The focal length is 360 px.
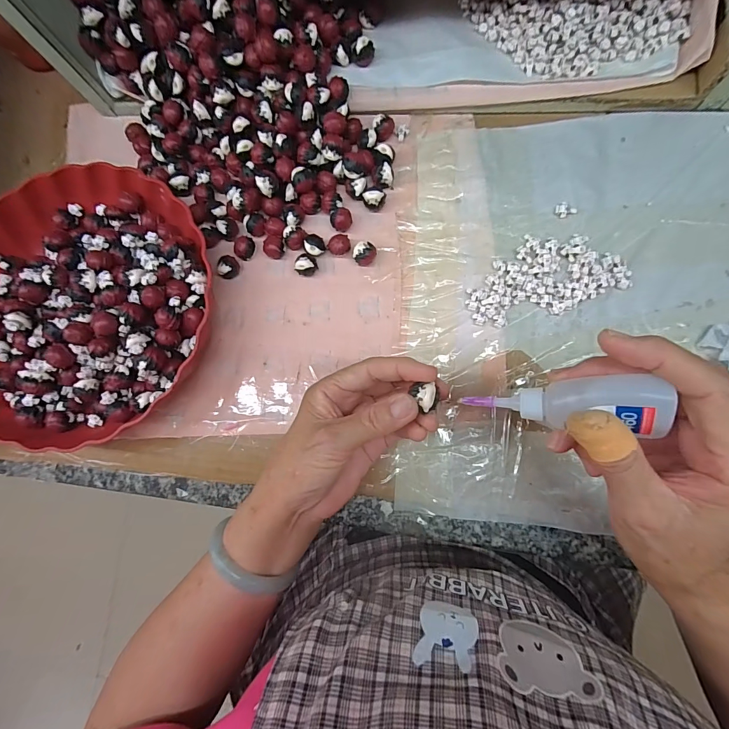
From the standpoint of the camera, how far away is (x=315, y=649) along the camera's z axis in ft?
0.647

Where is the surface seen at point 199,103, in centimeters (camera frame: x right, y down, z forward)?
(-15.1, -23.9, 33.1)

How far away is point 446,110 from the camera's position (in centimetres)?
34.2

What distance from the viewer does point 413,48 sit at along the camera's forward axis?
340 mm

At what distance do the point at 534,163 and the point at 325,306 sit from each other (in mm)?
227

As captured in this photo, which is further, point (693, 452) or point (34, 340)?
point (34, 340)

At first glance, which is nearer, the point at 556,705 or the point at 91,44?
the point at 556,705

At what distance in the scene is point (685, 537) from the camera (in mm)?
161

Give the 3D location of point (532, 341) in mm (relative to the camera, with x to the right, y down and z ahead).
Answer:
(141, -19, 303)

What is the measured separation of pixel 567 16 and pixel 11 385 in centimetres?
58.7

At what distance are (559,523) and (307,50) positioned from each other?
450 mm

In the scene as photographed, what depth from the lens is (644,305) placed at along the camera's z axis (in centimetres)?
29.8

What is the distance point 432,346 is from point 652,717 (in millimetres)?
245

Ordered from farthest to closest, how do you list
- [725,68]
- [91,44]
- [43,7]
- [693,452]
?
[91,44], [43,7], [725,68], [693,452]

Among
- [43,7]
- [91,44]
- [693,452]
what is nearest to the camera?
[693,452]

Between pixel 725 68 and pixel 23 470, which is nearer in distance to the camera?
pixel 725 68

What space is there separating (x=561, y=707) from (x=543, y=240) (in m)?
0.311

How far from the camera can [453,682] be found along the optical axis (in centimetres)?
17.7

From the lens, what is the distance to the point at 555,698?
17.8cm

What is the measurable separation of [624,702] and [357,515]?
190 millimetres

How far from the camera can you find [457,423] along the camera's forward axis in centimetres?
30.0

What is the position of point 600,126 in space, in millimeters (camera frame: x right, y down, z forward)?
(209, -211, 320)

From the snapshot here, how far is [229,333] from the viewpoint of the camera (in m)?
0.335
